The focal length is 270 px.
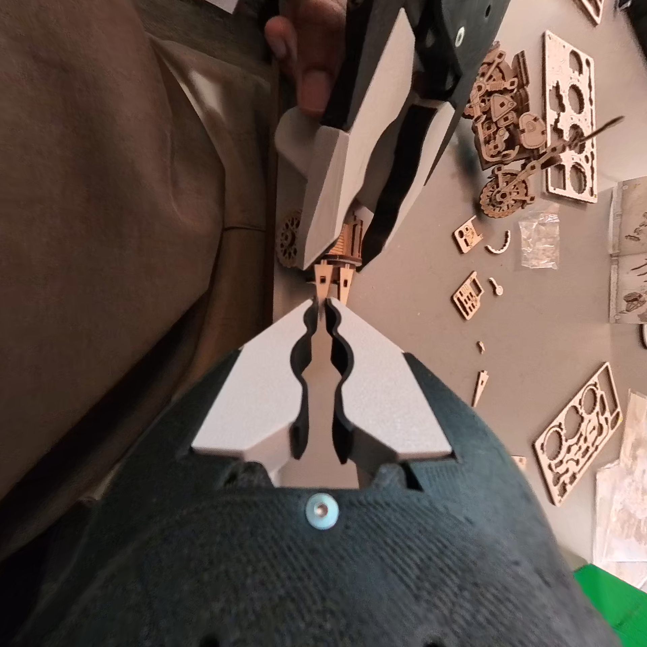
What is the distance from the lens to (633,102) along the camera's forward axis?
1.175ft

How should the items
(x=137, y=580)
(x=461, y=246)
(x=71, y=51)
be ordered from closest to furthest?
(x=137, y=580)
(x=71, y=51)
(x=461, y=246)

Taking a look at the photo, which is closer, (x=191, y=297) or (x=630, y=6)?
(x=191, y=297)

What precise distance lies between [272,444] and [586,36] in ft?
1.76

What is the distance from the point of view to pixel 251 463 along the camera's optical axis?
0.06m

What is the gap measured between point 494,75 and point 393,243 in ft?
0.51

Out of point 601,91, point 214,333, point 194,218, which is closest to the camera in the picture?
point 194,218

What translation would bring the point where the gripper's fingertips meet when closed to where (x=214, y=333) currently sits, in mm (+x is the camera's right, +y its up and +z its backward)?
(-87, -22, -64)

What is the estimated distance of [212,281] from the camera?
0.21 metres

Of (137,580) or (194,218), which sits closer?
(137,580)

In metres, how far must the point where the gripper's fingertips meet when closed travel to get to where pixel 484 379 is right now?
0.19

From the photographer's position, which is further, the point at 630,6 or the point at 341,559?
the point at 630,6

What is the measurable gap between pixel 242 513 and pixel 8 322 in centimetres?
9.8

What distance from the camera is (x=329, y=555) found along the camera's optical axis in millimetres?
45

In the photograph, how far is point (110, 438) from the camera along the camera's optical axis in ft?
0.54

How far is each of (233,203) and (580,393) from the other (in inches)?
16.65

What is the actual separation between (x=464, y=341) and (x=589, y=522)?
31.5 centimetres

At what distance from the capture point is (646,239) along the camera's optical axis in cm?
32.0

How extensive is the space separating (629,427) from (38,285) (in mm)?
601

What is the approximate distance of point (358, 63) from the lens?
9.3 cm

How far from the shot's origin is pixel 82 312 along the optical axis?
0.10 metres

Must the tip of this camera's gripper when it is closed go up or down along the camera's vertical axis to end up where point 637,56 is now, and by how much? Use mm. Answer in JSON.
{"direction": "up", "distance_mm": 339}

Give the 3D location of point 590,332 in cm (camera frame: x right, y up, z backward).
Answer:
(32.1, -1.1, -32.6)

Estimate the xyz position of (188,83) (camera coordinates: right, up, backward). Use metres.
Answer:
(-0.113, 0.201, -0.228)

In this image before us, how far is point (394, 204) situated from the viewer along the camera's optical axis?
0.526ft

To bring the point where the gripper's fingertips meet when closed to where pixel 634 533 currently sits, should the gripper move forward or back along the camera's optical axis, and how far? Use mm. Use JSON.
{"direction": "forward", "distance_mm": 225}

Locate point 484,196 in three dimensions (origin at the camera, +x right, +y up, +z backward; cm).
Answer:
(14.2, 11.1, -23.9)
